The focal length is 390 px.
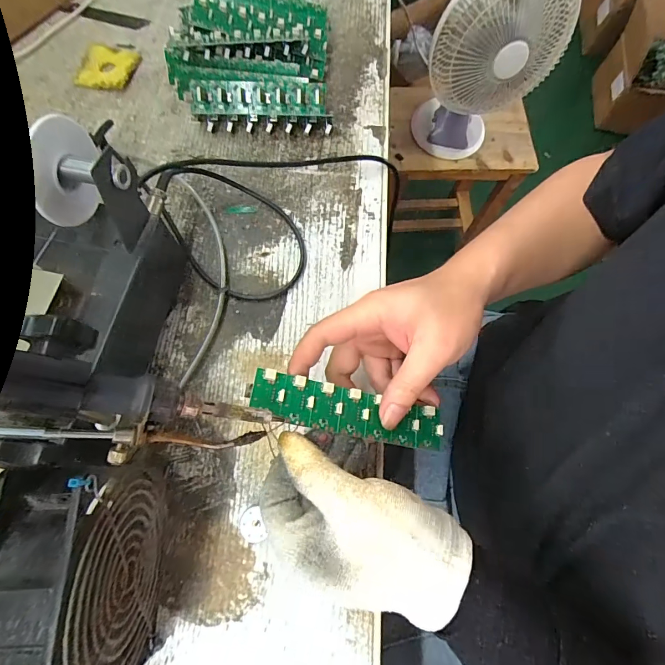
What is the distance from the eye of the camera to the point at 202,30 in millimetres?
387

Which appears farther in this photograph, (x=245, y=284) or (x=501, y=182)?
(x=501, y=182)

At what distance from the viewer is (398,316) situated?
251mm

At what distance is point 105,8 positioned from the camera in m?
0.440

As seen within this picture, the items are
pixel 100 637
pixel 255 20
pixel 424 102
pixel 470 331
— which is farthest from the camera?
pixel 424 102

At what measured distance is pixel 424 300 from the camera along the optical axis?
0.829 ft

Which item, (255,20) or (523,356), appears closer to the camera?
(523,356)

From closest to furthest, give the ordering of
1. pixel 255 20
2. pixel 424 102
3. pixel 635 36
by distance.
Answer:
pixel 255 20 → pixel 424 102 → pixel 635 36

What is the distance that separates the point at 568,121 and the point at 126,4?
4.368ft

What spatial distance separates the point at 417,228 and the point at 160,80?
78.5cm

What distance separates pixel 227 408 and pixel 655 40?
1.612 metres

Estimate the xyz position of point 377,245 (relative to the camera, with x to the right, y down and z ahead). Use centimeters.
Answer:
(4.2, -8.2, 36.3)

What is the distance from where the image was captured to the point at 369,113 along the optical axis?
40.7 centimetres

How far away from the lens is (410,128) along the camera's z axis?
0.798m

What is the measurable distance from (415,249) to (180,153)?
0.799m

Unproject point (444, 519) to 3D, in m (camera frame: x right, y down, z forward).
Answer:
(0.063, 0.106, 0.218)

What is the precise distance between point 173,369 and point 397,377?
7.29 inches

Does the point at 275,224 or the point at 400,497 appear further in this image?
the point at 275,224

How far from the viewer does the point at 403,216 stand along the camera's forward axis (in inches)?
42.36

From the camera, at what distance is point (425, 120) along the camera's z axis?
2.552 feet

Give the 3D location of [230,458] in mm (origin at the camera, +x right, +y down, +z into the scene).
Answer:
(-79, 97, 299)

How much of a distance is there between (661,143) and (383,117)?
0.242m

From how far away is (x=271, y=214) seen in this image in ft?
1.204
